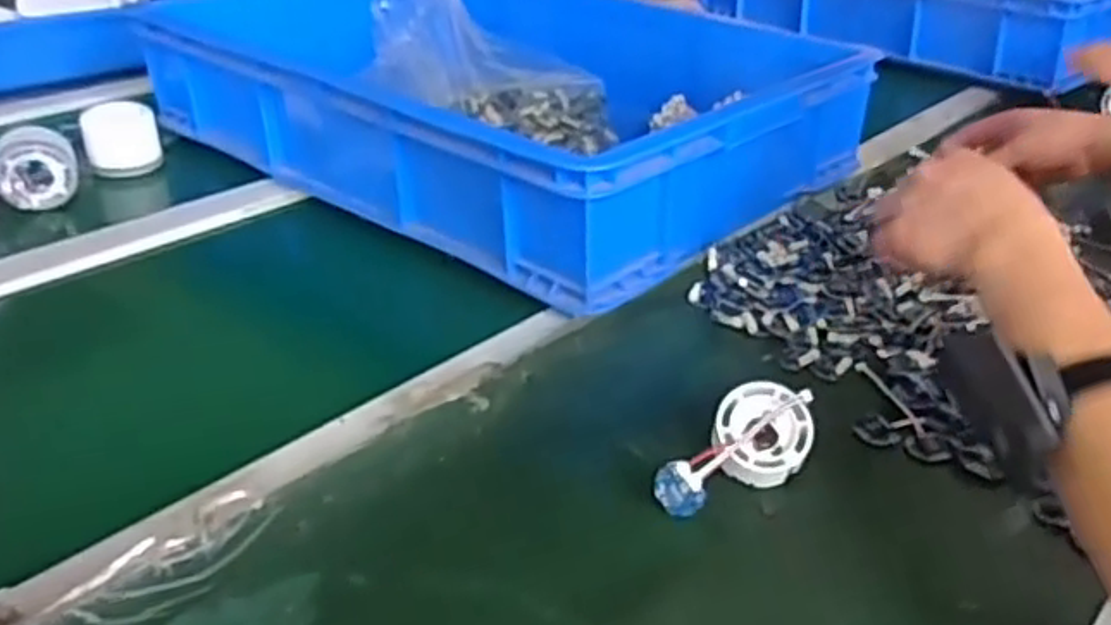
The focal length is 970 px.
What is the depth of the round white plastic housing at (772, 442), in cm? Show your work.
Endpoints: (763, 380), (763, 489)
Actual size ~ 6.2 cm
Size in pixels = 489 - 380 = 109 px
Depth = focal length * actual size / size in pixels = 970 * 6.2 / 109 = 55.2 cm
